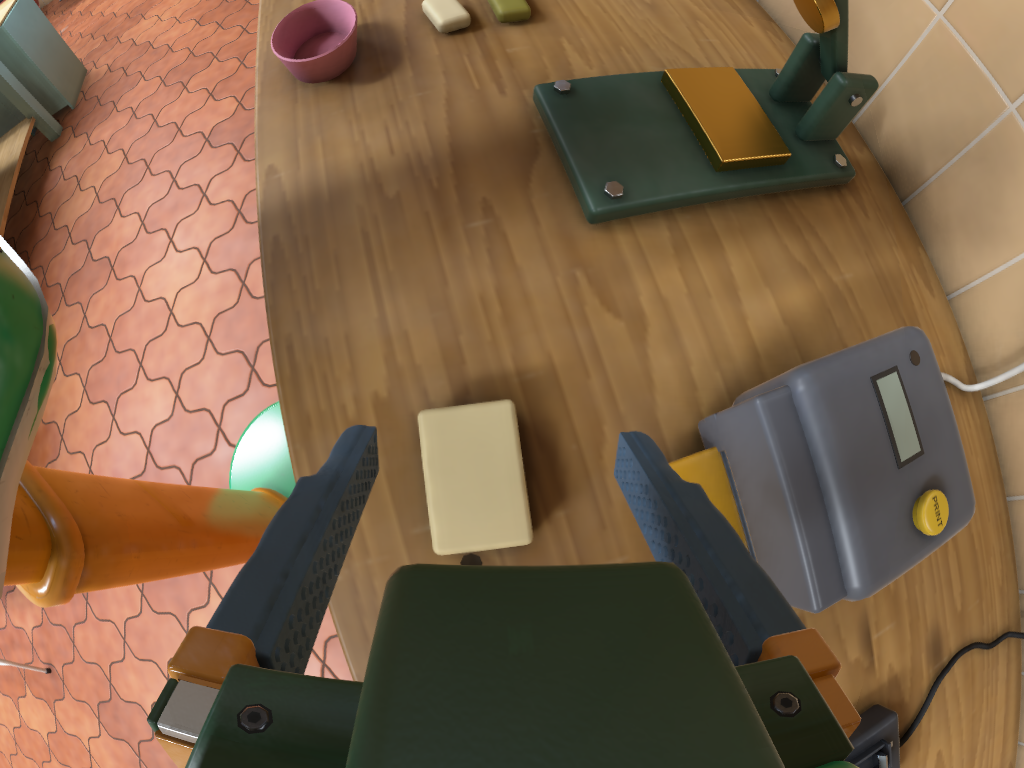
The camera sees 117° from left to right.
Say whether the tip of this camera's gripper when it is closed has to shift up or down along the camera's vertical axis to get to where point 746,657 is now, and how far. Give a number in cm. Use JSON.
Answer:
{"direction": "down", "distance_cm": 2.6}

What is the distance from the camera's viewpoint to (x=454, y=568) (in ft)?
0.155

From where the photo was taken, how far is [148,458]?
3.589ft

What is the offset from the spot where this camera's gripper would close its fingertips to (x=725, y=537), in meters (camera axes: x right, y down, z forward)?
(0.054, 0.013, -0.062)

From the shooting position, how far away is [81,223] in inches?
49.59

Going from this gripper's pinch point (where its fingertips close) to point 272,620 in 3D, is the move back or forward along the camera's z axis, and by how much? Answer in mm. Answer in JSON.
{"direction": "back", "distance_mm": 92}

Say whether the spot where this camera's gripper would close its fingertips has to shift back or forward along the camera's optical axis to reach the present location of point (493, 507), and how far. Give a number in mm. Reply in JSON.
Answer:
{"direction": "forward", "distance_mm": 92}

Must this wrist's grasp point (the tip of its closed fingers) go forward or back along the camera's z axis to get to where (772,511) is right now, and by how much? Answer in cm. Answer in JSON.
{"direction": "forward", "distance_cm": 5.8}

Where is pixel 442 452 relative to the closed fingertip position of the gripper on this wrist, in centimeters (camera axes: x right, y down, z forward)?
(-3.3, 1.4, 9.8)

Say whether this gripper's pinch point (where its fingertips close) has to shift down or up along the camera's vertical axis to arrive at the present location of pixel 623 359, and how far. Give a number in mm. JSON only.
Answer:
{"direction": "up", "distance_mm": 38}

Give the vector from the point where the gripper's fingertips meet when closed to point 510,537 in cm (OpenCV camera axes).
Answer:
(0.4, 5.8, 8.8)

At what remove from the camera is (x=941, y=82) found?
0.839 ft

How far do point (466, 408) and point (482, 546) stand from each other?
0.245ft

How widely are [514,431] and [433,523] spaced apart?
66 millimetres

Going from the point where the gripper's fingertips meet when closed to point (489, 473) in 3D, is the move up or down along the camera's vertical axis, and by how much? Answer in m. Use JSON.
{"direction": "down", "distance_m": 0.025}

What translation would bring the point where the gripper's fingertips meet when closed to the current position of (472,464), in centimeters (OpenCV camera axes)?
(-1.6, 2.0, 9.7)

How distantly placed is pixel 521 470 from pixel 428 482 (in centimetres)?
5.0

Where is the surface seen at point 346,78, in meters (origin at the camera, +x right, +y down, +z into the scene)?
(-0.144, -0.265, 0.363)

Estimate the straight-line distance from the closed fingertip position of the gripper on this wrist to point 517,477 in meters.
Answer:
0.100

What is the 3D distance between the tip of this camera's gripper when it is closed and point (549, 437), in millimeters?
134
